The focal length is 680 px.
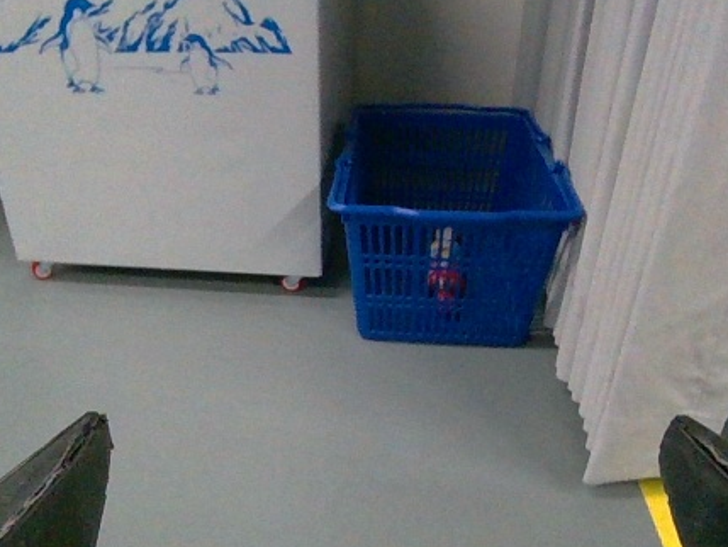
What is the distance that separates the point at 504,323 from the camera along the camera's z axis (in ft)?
3.401

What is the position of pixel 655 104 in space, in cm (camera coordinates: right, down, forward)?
(29.0, -16.9, 69.2)

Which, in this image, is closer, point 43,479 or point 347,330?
point 43,479

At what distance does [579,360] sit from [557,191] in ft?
0.784

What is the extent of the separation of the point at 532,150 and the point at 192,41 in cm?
55.6

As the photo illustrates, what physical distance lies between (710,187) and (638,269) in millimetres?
107

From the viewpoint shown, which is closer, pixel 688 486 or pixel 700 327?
pixel 688 486

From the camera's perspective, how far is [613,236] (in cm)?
79.1

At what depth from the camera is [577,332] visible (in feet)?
2.916

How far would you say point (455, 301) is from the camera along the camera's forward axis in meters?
1.020

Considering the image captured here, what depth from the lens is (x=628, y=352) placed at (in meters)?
0.740

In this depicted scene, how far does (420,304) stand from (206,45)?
0.483 meters

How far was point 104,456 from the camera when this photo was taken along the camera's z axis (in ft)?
0.317

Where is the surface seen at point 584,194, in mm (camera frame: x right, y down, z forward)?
(284, -102, 894)

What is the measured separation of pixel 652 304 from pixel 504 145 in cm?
61.3

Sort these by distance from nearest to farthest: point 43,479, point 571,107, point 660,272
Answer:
1. point 43,479
2. point 660,272
3. point 571,107

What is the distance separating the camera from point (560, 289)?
99.5 cm

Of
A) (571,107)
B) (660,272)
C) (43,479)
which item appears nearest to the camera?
(43,479)

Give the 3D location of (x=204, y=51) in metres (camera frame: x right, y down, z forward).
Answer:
(-0.222, -0.308, 0.932)

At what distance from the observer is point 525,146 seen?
3.804 ft

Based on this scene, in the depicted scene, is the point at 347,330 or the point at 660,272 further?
the point at 347,330

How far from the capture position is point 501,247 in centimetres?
96.2

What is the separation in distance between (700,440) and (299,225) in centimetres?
98.4
